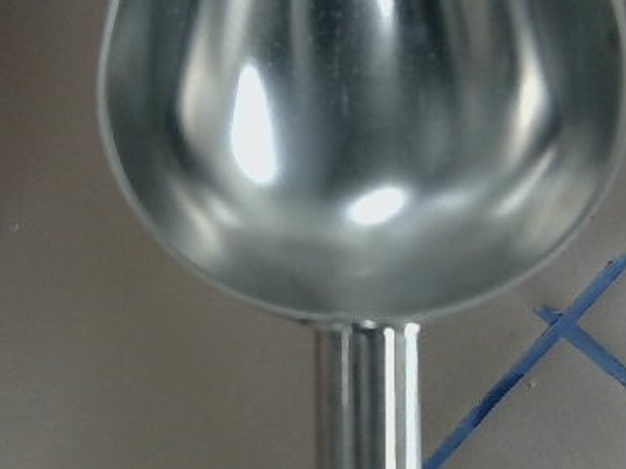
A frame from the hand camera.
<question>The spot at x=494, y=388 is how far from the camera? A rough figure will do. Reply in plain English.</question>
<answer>The camera depth at the spot at x=494, y=388 is 44 centimeters.</answer>
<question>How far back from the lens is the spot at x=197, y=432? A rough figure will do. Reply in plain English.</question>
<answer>Looking through the camera, the spot at x=197, y=432 is about 40 centimeters away.</answer>
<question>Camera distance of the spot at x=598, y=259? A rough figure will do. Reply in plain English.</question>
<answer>The camera is separated from the spot at x=598, y=259 by 43 centimeters.</answer>
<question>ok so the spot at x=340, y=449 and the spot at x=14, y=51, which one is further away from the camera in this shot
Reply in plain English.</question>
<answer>Of the spot at x=340, y=449 and the spot at x=14, y=51, the one sitting further away is the spot at x=14, y=51.</answer>
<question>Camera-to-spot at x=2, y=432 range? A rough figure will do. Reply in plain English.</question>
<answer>The range from the camera to the spot at x=2, y=432 is 38 centimeters.</answer>
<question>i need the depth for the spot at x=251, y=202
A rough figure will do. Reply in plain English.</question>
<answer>From the lens, the spot at x=251, y=202 is about 15 centimeters away.</answer>
